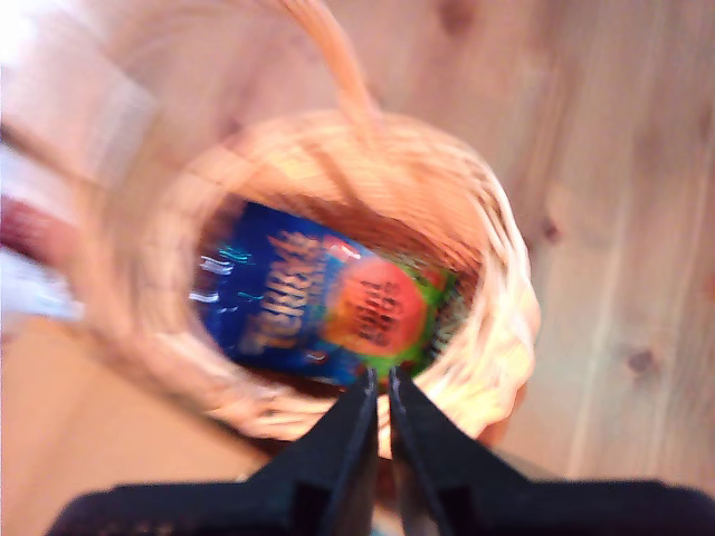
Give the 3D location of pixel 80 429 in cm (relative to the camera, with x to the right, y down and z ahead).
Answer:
(-20.5, 11.2, 36.7)

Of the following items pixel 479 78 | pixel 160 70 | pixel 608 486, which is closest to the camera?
pixel 608 486

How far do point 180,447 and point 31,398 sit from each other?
0.14m

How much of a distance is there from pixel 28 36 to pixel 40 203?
143mm

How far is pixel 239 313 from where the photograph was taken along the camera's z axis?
0.987ft

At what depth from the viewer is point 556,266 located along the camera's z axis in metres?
0.35

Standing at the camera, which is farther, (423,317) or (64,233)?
(64,233)

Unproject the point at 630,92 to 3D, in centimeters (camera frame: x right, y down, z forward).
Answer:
(19.9, -13.7, 38.1)

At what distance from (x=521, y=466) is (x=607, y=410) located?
6.3 centimetres

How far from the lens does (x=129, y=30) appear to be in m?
0.60

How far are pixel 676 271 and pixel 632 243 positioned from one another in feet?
0.10

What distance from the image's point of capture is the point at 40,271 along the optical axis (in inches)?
17.79

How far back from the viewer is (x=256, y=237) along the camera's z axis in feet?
1.04

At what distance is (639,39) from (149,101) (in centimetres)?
46.7

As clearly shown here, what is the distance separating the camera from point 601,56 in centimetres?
39.9

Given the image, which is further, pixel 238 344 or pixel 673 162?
pixel 673 162

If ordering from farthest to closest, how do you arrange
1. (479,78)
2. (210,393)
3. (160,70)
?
(160,70) → (479,78) → (210,393)

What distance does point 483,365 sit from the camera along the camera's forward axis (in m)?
0.23

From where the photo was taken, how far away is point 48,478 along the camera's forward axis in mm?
362

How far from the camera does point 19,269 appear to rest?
0.43m

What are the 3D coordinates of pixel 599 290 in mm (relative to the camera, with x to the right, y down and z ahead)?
(157, 11, 339)

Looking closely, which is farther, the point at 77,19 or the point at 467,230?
the point at 77,19

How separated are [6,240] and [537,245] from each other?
0.45m
